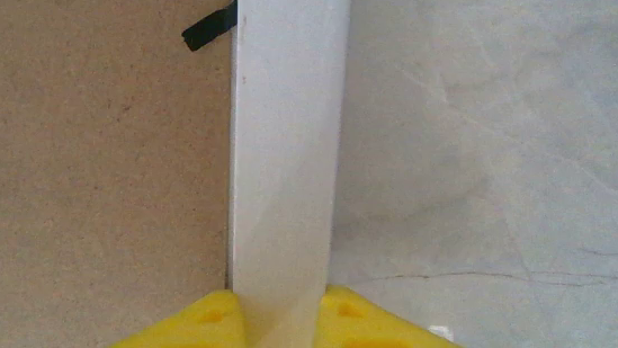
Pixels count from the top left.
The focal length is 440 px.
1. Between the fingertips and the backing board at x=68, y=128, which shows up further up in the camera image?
the backing board at x=68, y=128
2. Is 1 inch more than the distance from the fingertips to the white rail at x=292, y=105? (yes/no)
no
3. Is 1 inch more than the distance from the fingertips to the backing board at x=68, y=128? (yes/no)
no
